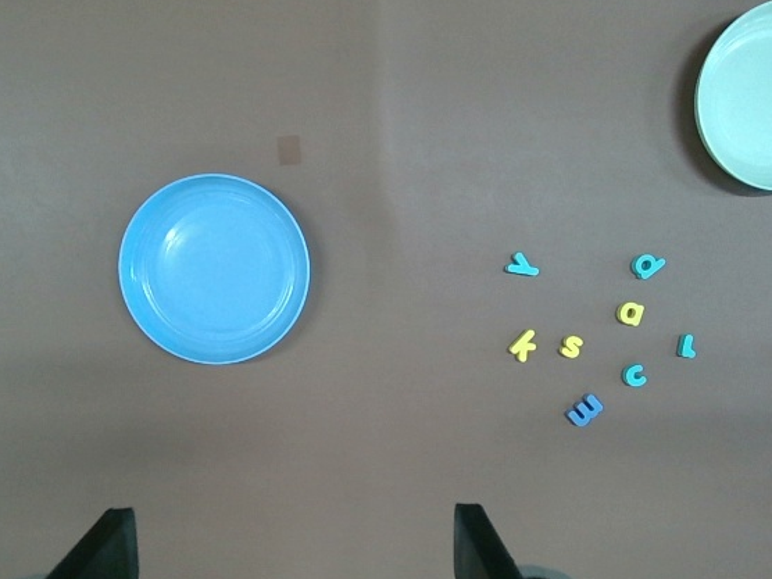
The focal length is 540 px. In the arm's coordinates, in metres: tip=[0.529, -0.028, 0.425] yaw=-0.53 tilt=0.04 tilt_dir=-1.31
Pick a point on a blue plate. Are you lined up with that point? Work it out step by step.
Blue plate: pixel (214, 257)
Going straight down, the gripper lands at: (312, 324)
Error right in the picture ≈ -0.102 m
Error up in the picture ≈ 0.076 m
Picture right, in the arm's axes = (cos(yaw), sin(yaw)) = (cos(-0.53), sin(-0.53)) = (0.863, -0.506)
Picture up, in the arm's axes = (-sin(yaw), cos(yaw)) = (0.506, 0.863)
Move = error right × picture right + error up × picture up = -0.102 × (0.863, -0.506) + 0.076 × (0.506, 0.863) = (-0.050, 0.117) m
Goal = tip + move = (0.529, -0.028) + (-0.050, 0.117) = (0.479, 0.089) m
Length of the move = √((-0.050)² + 0.117²) = 0.127 m
Lined up (within 0.02 m)? 0.127 ≥ 0.02, so no
